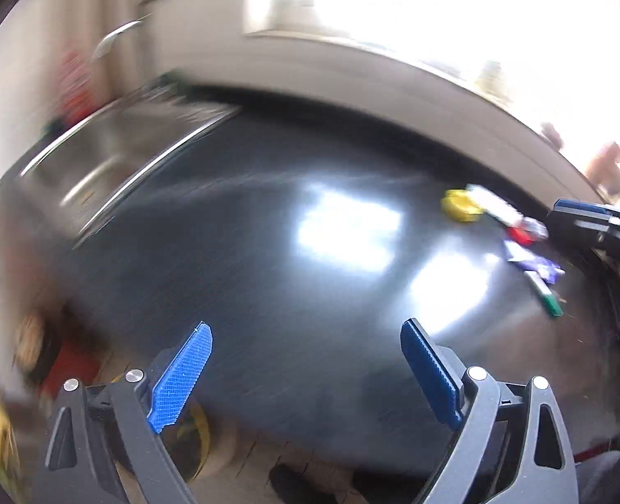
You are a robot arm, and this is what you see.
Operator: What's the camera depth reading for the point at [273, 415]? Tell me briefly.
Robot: The camera is 17.2 cm from the point at [273, 415].
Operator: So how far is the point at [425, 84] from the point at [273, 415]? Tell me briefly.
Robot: approx 53.5 cm
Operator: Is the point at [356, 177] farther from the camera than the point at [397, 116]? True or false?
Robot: False
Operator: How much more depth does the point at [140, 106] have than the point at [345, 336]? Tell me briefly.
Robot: The point at [140, 106] is 23.6 cm farther back.
